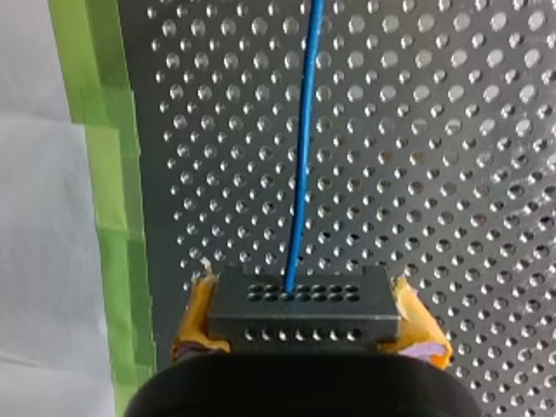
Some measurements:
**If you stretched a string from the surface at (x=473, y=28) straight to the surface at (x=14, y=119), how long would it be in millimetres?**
The 3D distance between the surface at (x=473, y=28) and the surface at (x=14, y=119) comes to 324 mm.

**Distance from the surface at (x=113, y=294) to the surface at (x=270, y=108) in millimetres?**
The segment joining the surface at (x=270, y=108) and the surface at (x=113, y=294) has a length of 207 mm.

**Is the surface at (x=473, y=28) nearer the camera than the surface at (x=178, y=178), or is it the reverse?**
Of the surface at (x=473, y=28) and the surface at (x=178, y=178), the lower depth value goes to the surface at (x=473, y=28).

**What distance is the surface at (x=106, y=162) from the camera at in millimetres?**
The surface at (x=106, y=162) is at a depth of 390 mm.

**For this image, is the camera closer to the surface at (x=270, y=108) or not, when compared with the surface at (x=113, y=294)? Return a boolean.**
true

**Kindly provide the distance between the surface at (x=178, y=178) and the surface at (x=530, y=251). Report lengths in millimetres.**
distance from the surface at (x=178, y=178) to the surface at (x=530, y=251) is roughly 245 mm

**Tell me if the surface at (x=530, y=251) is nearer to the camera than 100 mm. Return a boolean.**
false

